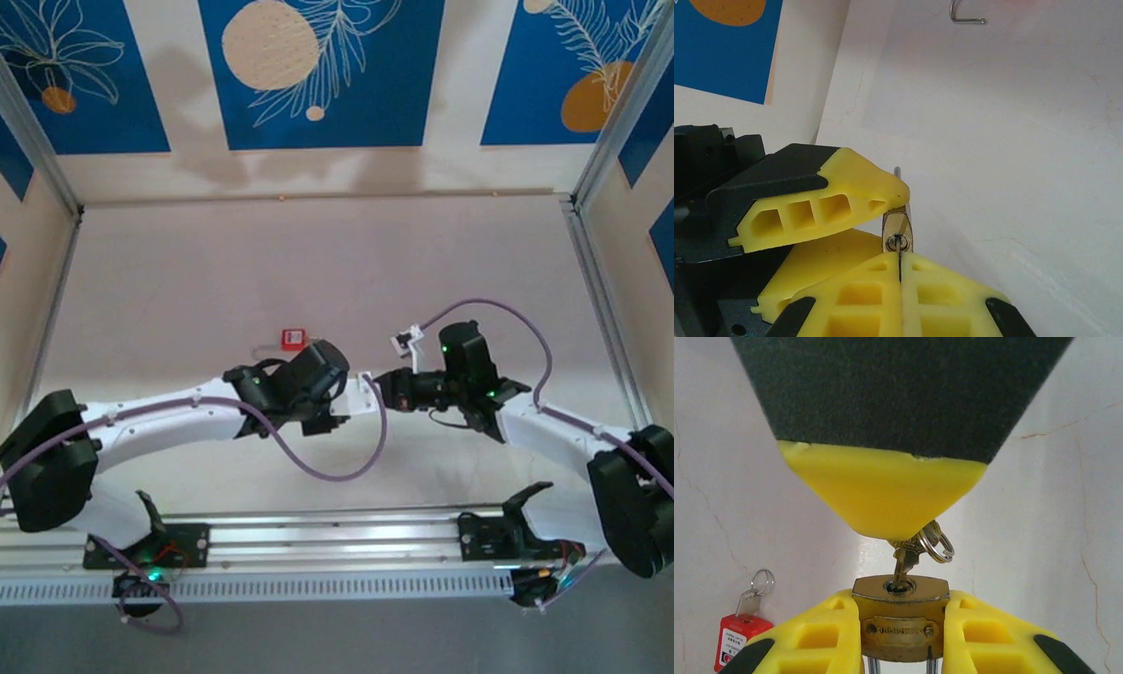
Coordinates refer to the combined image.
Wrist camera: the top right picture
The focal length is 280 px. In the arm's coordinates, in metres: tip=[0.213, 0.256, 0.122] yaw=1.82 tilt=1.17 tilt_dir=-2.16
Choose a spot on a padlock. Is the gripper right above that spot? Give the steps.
Padlock: at (899, 229)
Where the gripper would land: (1071, 261)
Error right in the picture ≈ -0.010 m
Error up in the picture ≈ 0.014 m
Picture right, in the arm's axes = (cos(yaw), sin(yaw)) = (cos(1.82), sin(1.82)) = (-0.247, 0.969)
Picture up, in the arm's axes = (-sin(yaw), cos(yaw)) = (-0.969, -0.247)
Move = error right · picture right + error up · picture up = -0.010 · (-0.247, 0.969) + 0.014 · (-0.969, -0.247) = (-0.011, -0.013) m
New position = tip + move = (0.213, 0.256) + (-0.011, -0.013) = (0.202, 0.243) m
Distance to move = √((-0.011)² + (-0.013)²) = 0.017 m
Lined up (within 0.02 m)? 0.017 < 0.02, so yes
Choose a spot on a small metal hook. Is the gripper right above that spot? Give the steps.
Small metal hook: at (965, 20)
Where the gripper would land: (1071, 261)
Error right in the picture ≈ -0.056 m
Error up in the picture ≈ 0.209 m
Picture right, in the arm's axes = (cos(yaw), sin(yaw)) = (cos(1.82), sin(1.82)) = (-0.247, 0.969)
Picture up, in the arm's axes = (-sin(yaw), cos(yaw)) = (-0.969, -0.247)
Move = error right · picture right + error up · picture up = -0.056 · (-0.247, 0.969) + 0.209 · (-0.969, -0.247) = (-0.189, -0.106) m
New position = tip + move = (0.213, 0.256) + (-0.189, -0.106) = (0.024, 0.150) m
Distance to move = √((-0.189)² + (-0.106)²) = 0.217 m
Lined up (within 0.02 m)? 0.217 ≥ 0.02, so no
